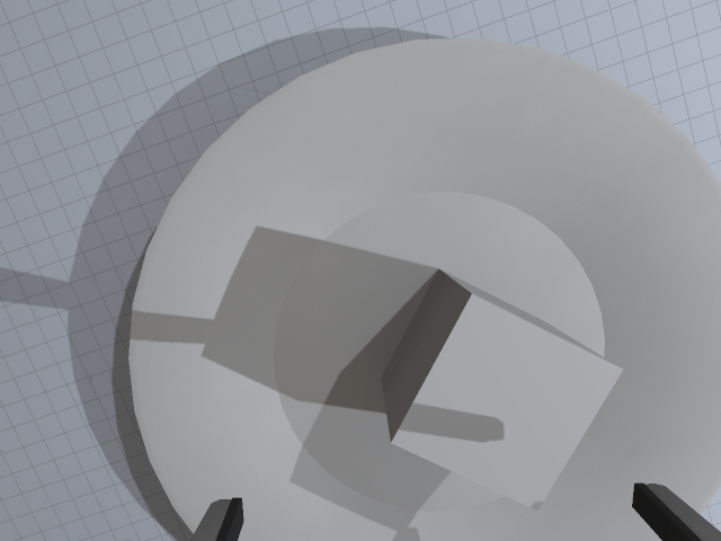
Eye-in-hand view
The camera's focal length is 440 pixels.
Operator: If I want the fingers aimed exactly at the plate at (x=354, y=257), how do I shift them without going forward?
Robot: 2.0 cm to the left, 4.9 cm up
Operator: aligned with the block within 4 cm? (Y/N)
Robot: Y
Operator: Determine the axial distance between the fingertips and the plate.
Robot: approx. 7.0 cm
Operator: Which vertical way does the arm shift, in its camera's picture, to aim straight at the spot at (x=382, y=106)?
Robot: up
Operator: Estimate how far from the lens the spot at (x=382, y=106) is.
Robot: approx. 14.8 cm
Operator: how much do we shift the wrist sideways to center the fingers on the spot at (x=561, y=491)
Robot: 6.3 cm to the right
